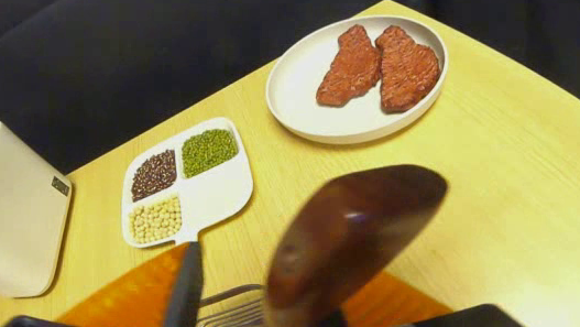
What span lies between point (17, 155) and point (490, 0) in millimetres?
890

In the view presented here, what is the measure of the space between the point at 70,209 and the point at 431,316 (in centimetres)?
47.2

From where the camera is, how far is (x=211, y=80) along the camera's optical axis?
582 millimetres

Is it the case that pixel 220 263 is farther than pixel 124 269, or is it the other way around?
pixel 124 269

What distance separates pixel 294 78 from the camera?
403 millimetres

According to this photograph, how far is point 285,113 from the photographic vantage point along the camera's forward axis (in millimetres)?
363

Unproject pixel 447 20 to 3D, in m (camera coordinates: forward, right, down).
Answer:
(0.703, 0.379, -0.350)

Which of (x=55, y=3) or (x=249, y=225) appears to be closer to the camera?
(x=249, y=225)

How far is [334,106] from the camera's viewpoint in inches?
13.89

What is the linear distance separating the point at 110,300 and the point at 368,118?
0.916 feet

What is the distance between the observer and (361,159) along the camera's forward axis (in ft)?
0.999

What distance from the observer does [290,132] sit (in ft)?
1.179

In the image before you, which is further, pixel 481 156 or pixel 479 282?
pixel 481 156

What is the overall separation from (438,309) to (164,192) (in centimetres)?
31.7

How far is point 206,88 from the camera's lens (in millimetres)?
587

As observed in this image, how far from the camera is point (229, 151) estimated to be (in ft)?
1.188

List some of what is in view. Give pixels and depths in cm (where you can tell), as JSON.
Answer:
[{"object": "plate", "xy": [302, 91], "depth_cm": 38.6}, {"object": "wooden spoon", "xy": [348, 236]}]

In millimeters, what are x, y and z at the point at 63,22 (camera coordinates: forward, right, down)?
(407, -337, -224)
